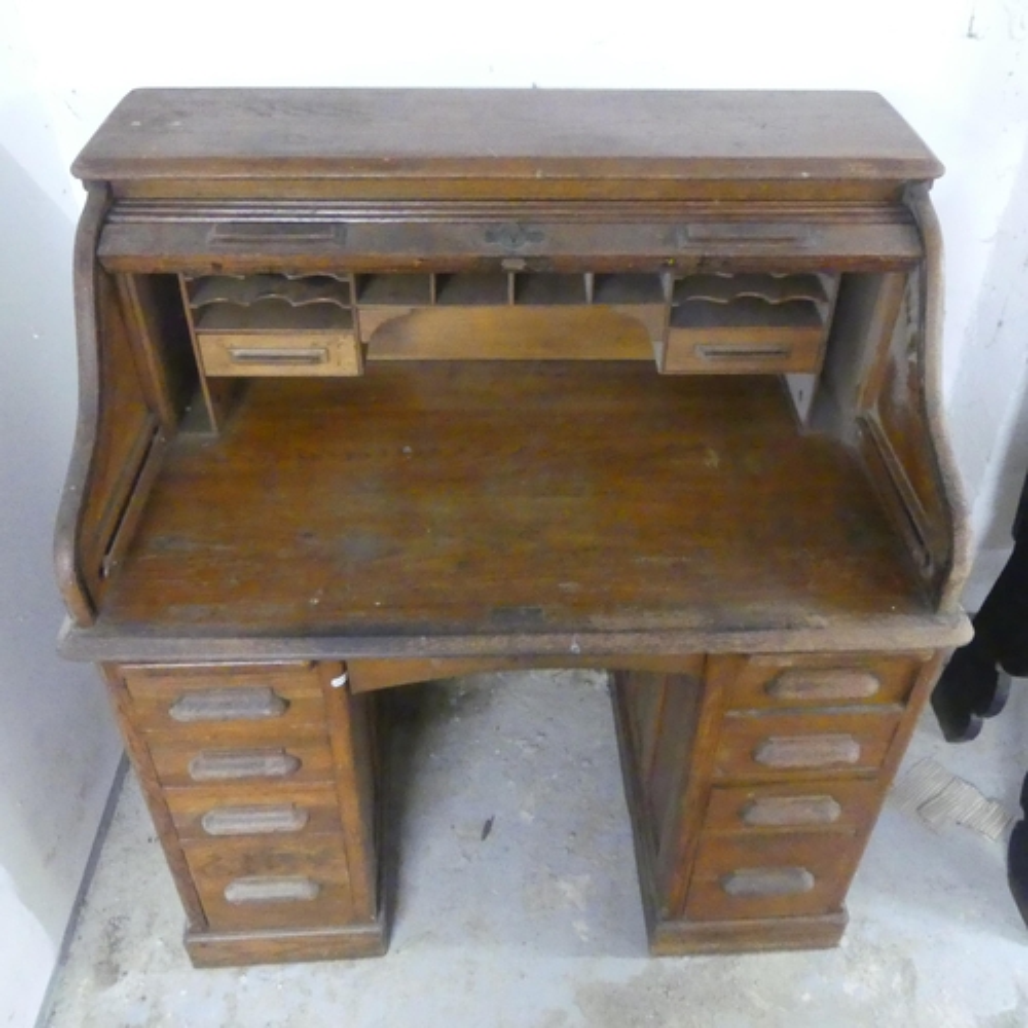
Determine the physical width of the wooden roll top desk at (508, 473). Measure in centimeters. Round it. 136 cm
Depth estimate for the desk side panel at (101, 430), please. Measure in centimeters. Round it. 243 cm
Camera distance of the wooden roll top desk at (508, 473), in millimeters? 2640 mm
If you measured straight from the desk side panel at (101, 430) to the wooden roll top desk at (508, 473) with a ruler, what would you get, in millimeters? 646 mm
